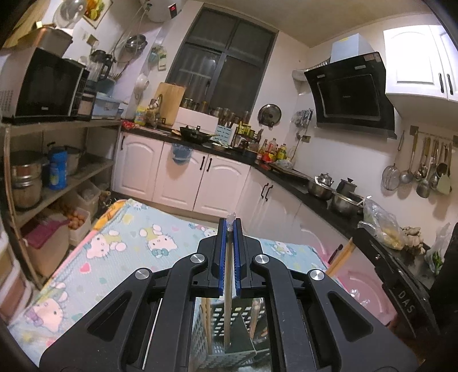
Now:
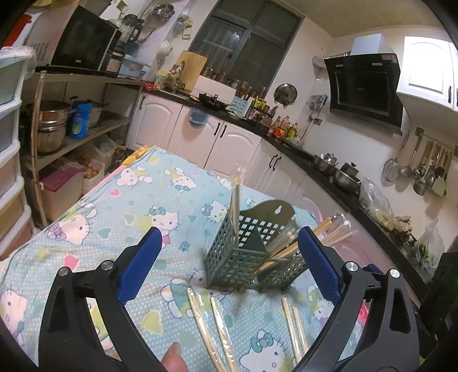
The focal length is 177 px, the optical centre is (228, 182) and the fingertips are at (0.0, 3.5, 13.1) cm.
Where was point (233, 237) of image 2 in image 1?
[206, 340]
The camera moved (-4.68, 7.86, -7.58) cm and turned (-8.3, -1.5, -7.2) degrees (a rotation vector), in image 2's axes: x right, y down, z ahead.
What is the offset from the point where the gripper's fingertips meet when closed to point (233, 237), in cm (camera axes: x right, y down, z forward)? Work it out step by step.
Same point in image 1: (206, 340)
Lens distortion: too large to triangulate
Depth ≈ 22.9 cm
Right of the camera ≈ 0.7 cm
Down from the camera ≈ 7.4 cm
From the fingertips = (right, down, depth) - fingertips = (0.7, 7.4, 22.9) - (0.0, 3.5, 13.1) = (0.7, 3.9, 9.8) cm
Between the fingers? no
